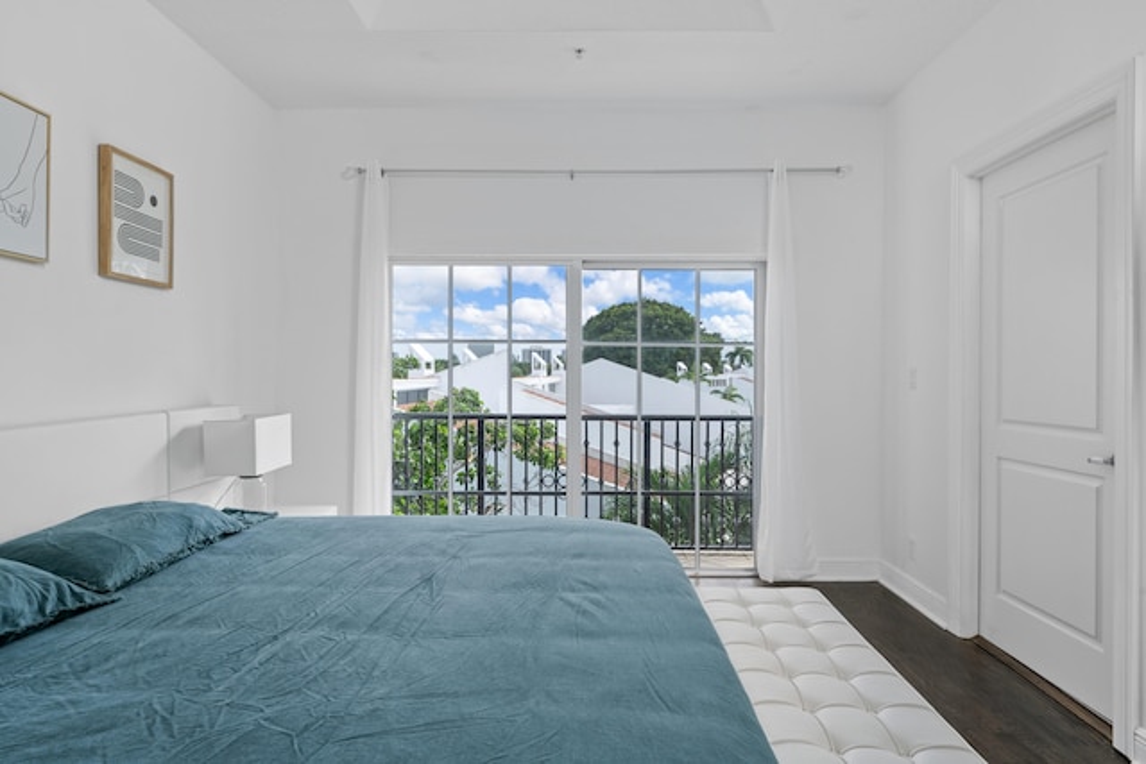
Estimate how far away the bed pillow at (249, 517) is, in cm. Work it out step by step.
Edges: (221, 511), (278, 516)
Physical span ≈ 21.4 cm
Span in the image = √((278 − 221)² + (516 − 511)²) = 57 px
Focal length ≈ 680 px
Distance from the camera = focal length × physical span / span in the image = 680 × 21.4 / 57 = 255.3 cm
